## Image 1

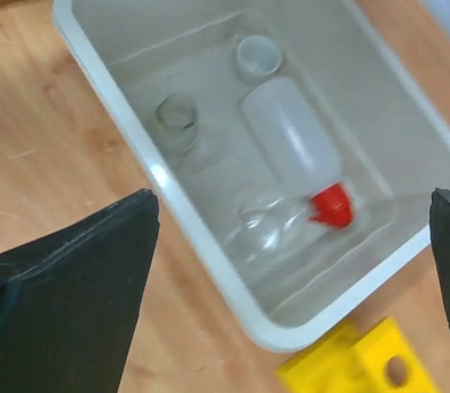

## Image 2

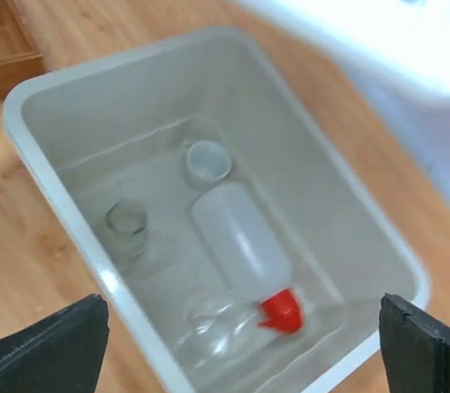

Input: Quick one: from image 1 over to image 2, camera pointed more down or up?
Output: Up
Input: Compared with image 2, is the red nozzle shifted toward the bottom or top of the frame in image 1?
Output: Top
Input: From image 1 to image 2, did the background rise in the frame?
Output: No
